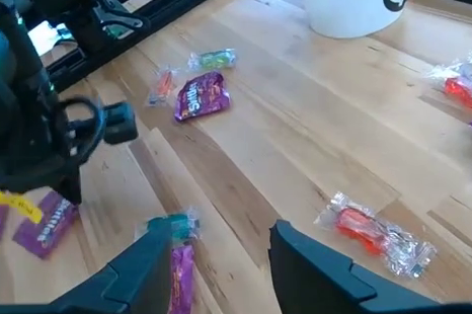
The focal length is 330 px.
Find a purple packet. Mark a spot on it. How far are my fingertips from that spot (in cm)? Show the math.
Where the fingertips would meet: at (223, 236), depth ≈ 10.9 cm
Purple packet: at (204, 97), depth ≈ 41.6 cm
Ahead = object depth - fingertip depth = 41.6 - 10.9 = 30.7 cm
Right of the fingertips ≈ 0.6 cm
Down from the fingertips ≈ -12.2 cm
Straight-line distance = √(ahead² + right² + down²) = √(30.7² + 0.6² + (-12.2)²) = 33.0 cm
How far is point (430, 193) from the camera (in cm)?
26.3
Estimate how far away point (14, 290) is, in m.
0.350
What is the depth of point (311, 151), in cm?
32.5
